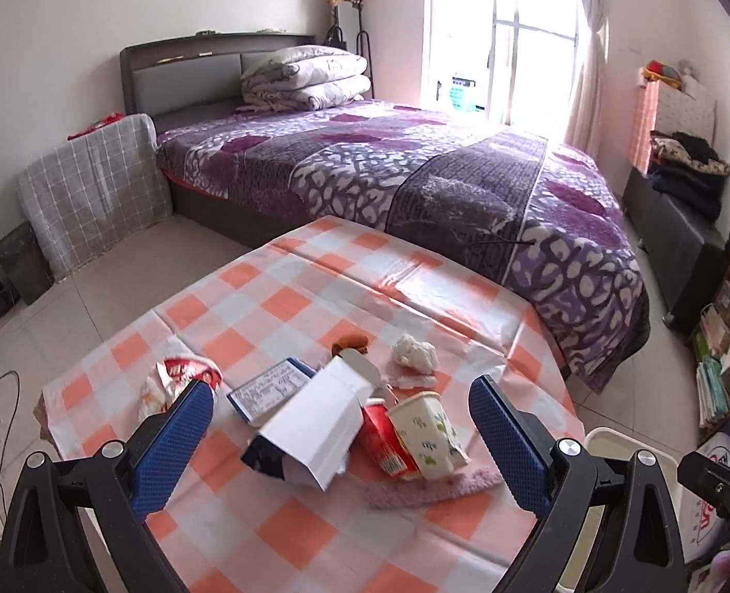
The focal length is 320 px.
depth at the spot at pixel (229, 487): 0.255 meters
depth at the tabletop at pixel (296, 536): 0.227 meters
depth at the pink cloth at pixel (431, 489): 0.261 meters
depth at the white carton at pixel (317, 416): 0.239 meters
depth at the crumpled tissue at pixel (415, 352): 0.362 meters
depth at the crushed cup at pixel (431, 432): 0.260 meters
